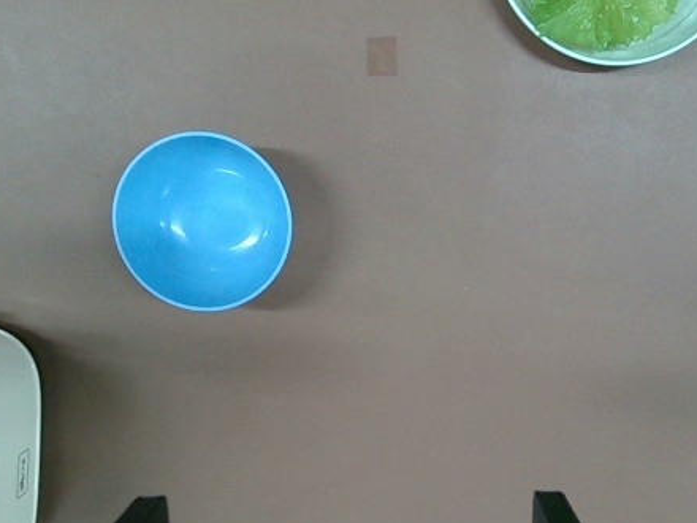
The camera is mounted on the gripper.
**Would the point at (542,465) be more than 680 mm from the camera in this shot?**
No

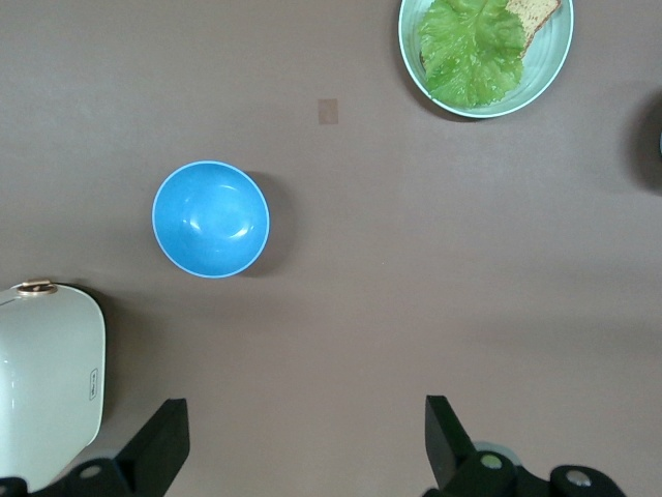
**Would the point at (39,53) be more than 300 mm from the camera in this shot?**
Yes

